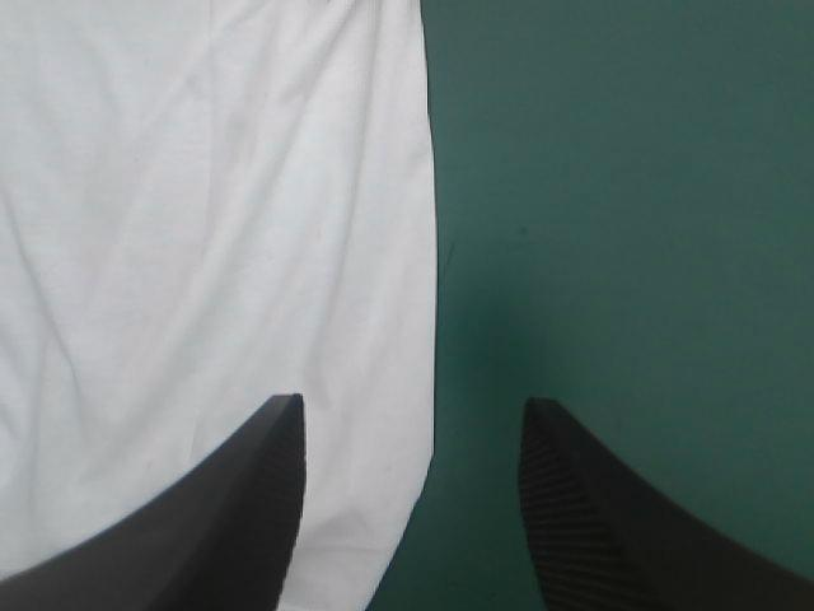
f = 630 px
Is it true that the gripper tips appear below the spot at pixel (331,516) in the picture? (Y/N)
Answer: N
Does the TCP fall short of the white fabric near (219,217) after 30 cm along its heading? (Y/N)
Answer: N
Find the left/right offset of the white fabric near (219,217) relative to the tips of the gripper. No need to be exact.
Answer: 0.10 m left
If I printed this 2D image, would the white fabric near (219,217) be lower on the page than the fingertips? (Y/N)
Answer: N
